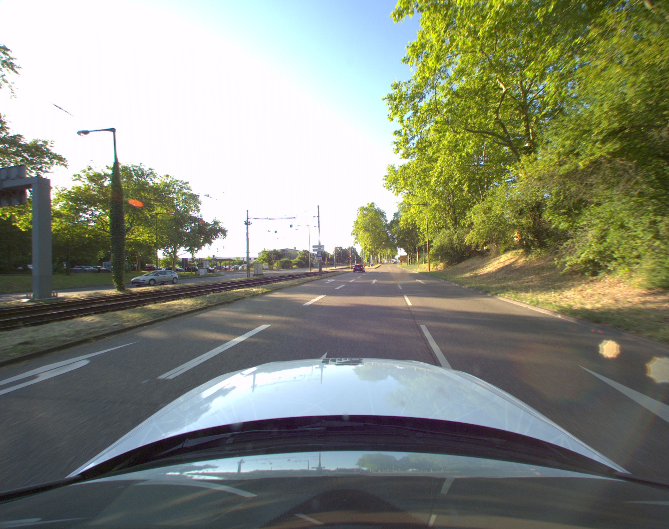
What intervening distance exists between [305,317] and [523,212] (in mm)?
19339

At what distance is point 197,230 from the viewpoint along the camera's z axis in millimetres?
48613

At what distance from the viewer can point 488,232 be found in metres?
17.4

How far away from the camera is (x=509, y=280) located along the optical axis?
1411 cm

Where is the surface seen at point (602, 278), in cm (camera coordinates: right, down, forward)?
(999, 57, 948)

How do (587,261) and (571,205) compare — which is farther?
(571,205)

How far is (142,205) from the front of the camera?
31325 millimetres

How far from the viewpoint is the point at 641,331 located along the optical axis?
4834mm

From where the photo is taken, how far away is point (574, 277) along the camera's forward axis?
10843mm

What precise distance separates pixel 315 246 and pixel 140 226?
2636cm

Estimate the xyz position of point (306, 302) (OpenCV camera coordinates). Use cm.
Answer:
(-129, 153, 996)

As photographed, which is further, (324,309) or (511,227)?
(511,227)

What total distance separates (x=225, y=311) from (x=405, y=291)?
29.3ft

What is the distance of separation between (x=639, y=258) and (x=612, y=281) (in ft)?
5.61

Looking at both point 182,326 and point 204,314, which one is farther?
point 204,314

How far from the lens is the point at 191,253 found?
48.2 m

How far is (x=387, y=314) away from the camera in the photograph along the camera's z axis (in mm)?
7351

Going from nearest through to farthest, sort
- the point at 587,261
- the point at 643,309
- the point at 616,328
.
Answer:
the point at 616,328
the point at 643,309
the point at 587,261

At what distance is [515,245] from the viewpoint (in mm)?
17899

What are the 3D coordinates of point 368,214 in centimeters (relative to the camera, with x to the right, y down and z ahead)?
(870, -1429, 7532)

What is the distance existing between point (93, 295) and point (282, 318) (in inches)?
518

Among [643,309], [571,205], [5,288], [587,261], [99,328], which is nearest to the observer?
[99,328]

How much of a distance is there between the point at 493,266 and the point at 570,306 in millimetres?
14984
